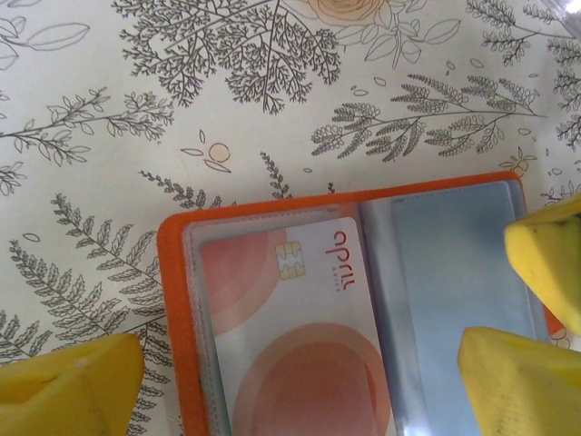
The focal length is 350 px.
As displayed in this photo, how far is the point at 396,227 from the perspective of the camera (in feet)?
0.42

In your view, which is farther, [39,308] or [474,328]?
[39,308]

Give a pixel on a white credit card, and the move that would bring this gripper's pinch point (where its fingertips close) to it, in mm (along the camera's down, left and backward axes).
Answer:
(300,336), offset (3, 0, -17)

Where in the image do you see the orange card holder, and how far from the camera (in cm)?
(172, 300), 10.6 cm

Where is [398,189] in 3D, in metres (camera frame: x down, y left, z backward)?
(-0.012, -0.041, -0.139)

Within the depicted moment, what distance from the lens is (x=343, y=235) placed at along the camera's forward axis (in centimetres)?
12.2

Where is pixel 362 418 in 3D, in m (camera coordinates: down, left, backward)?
(0.066, -0.023, -0.115)

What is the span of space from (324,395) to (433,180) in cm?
9.3

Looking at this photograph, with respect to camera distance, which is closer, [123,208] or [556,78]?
[123,208]

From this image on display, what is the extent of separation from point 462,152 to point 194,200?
11.2 centimetres

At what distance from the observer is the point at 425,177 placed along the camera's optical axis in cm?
14.5

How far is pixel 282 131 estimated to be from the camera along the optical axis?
13.5 cm

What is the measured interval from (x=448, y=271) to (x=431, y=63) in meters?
0.09

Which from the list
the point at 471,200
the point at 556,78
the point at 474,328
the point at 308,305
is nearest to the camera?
the point at 474,328

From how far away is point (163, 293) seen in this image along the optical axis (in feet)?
0.35

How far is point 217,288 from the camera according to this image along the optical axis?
0.10 m

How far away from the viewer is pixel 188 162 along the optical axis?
0.13m

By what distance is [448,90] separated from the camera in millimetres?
151

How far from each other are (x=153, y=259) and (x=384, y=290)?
0.270ft
